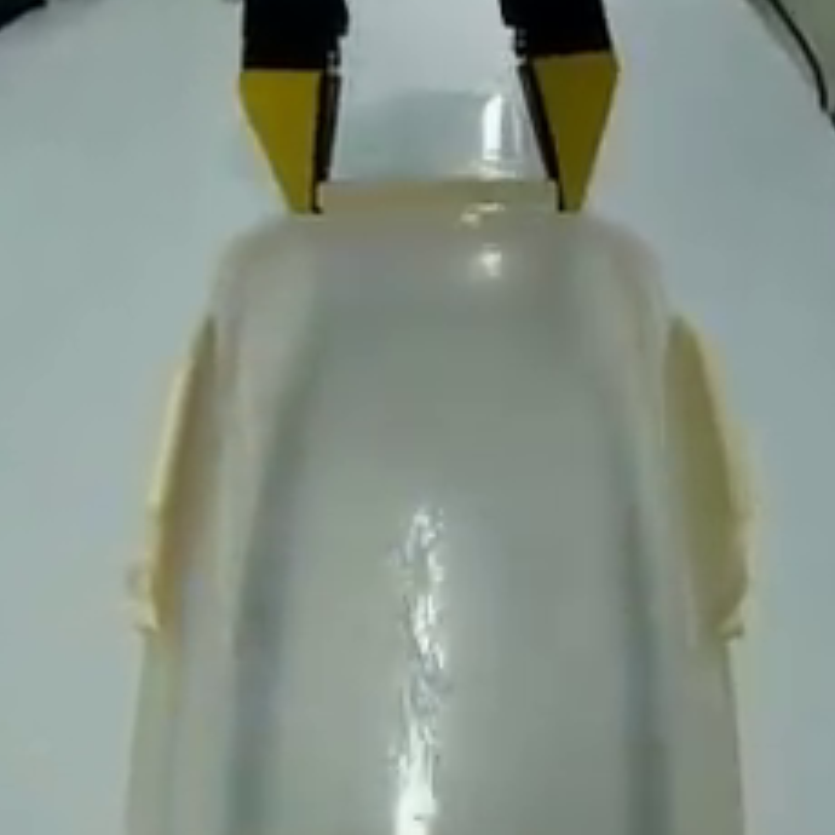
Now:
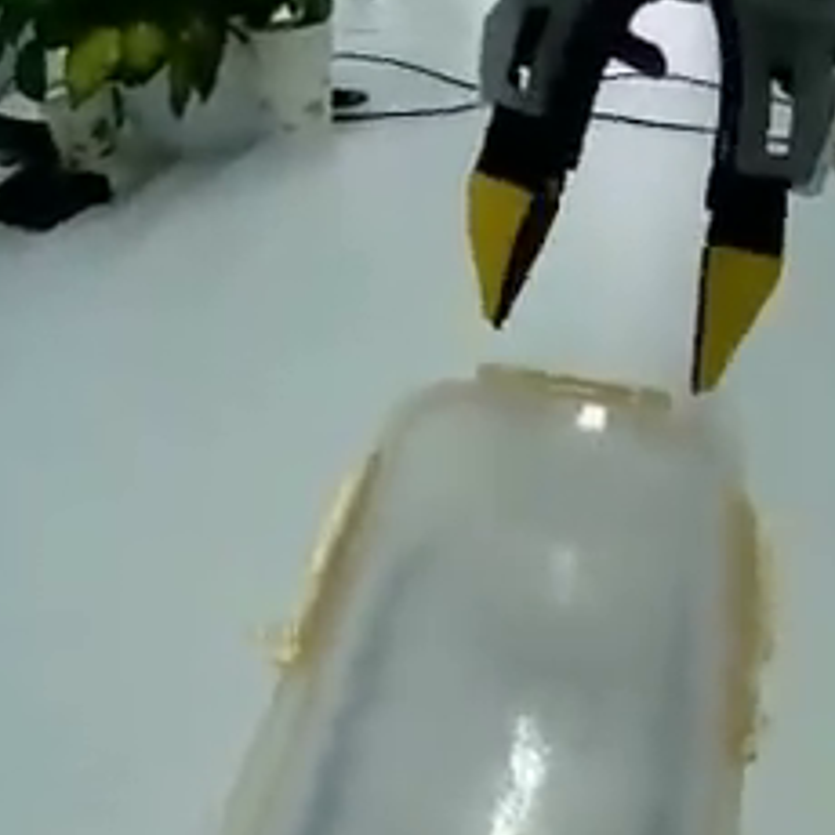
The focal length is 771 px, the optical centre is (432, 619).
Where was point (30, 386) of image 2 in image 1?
[14, 103]
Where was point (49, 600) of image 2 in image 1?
[62, 186]
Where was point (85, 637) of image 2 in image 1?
[96, 192]
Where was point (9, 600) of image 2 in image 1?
[27, 197]
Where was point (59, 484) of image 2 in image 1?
[56, 136]
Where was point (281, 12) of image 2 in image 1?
out of view
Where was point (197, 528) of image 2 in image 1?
[176, 123]
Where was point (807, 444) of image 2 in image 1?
[643, 38]
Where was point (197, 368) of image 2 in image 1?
[155, 58]
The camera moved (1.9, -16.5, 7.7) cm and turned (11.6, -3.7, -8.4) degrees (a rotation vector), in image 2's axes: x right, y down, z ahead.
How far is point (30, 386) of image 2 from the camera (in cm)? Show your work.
Same point in image 1: (14, 103)
Lens distortion: too large to triangulate
Estimated depth ≈ 37.0 cm
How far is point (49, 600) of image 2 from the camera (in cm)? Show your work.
Same point in image 1: (62, 186)
Lens distortion: too large to triangulate
Estimated depth ≈ 28.1 cm
